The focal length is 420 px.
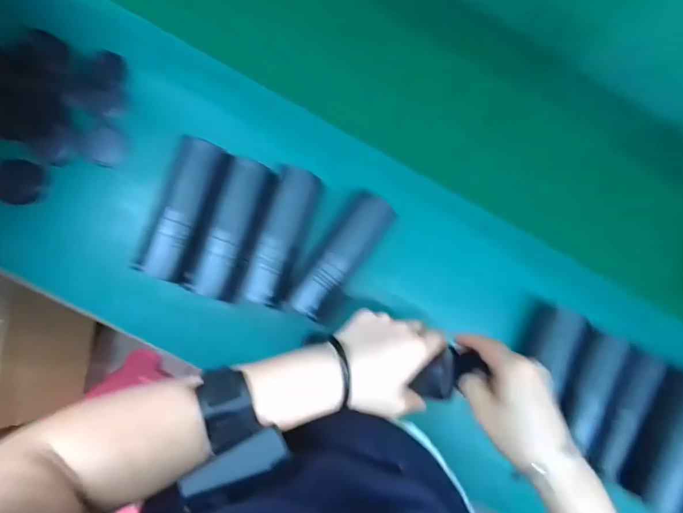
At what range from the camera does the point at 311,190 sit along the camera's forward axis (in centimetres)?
50.9

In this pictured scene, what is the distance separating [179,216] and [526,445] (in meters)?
0.41

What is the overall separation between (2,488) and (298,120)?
593 millimetres

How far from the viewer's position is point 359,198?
497mm

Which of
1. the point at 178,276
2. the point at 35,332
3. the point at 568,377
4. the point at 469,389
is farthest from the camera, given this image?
the point at 35,332

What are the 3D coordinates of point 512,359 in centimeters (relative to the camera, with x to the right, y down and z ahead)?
(13.9, 8.4, 33.9)

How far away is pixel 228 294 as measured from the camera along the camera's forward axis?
0.47m

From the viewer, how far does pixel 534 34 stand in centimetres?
90.3

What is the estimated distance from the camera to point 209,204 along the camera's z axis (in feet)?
1.57

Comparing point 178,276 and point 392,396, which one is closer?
point 392,396

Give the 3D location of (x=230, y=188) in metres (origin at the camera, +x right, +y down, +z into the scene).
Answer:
(-0.128, -0.078, 0.480)

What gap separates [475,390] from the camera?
354mm

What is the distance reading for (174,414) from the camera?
0.28 m

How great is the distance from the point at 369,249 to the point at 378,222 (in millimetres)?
35

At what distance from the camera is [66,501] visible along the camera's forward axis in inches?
9.32

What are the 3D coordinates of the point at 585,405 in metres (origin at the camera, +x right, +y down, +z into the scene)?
(0.297, 0.181, 0.508)

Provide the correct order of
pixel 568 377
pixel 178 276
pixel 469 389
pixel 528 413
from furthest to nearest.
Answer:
pixel 568 377, pixel 178 276, pixel 469 389, pixel 528 413

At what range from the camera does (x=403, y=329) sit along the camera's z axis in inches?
14.42

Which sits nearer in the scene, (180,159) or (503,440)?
(503,440)

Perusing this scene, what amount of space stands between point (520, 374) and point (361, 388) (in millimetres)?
128

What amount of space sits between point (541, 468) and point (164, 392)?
27.6 cm

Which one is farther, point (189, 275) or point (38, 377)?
point (38, 377)

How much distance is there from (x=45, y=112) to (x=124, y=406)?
1.265ft
